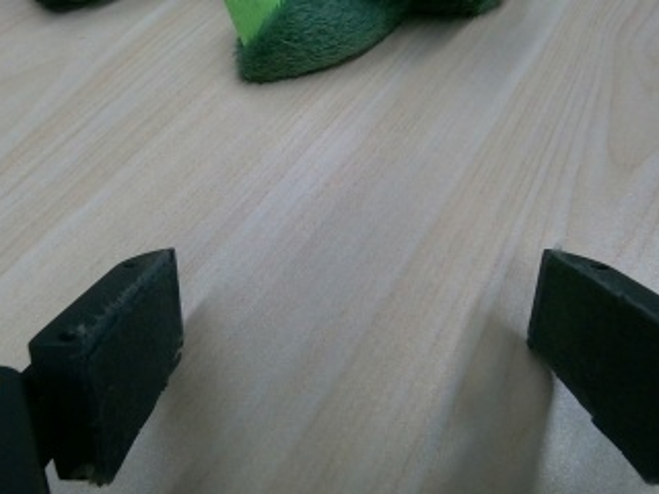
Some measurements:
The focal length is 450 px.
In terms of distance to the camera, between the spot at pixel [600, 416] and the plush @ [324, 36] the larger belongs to the plush @ [324, 36].
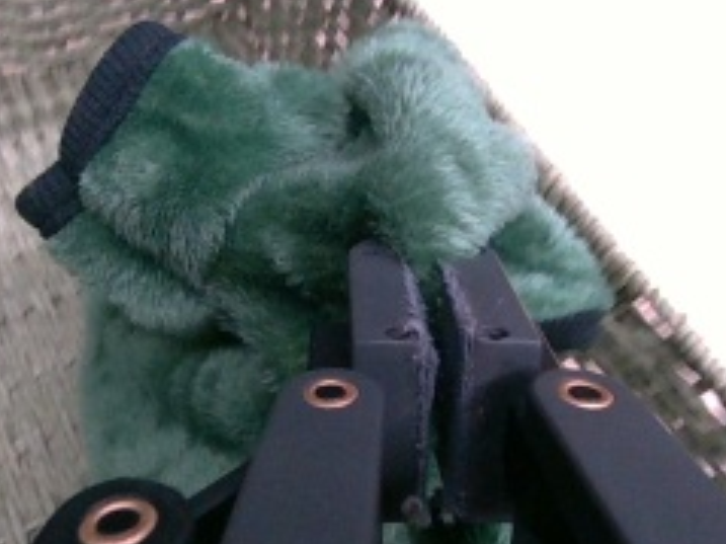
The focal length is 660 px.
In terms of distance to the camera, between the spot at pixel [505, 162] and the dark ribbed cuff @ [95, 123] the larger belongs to the dark ribbed cuff @ [95, 123].
